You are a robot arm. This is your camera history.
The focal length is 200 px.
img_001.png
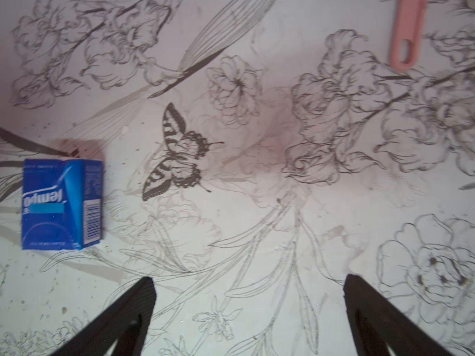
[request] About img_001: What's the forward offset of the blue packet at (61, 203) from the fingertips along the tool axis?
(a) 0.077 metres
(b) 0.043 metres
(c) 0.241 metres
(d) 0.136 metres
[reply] a
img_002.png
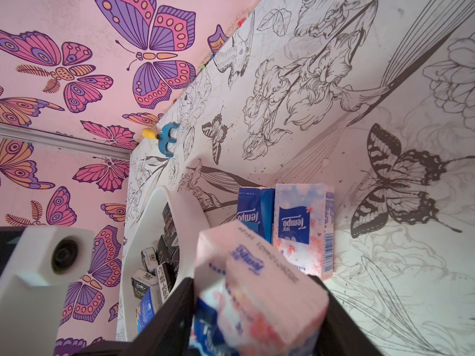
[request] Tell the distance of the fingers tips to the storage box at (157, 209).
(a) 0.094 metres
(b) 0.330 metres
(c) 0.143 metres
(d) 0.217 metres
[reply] b
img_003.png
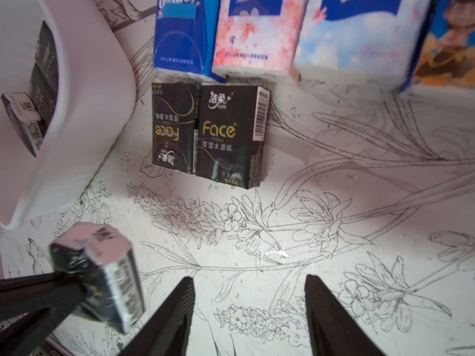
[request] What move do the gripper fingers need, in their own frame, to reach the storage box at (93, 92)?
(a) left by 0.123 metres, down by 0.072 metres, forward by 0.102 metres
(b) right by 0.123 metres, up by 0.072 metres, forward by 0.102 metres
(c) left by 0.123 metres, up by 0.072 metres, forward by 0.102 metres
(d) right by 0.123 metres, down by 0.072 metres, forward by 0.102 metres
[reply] c
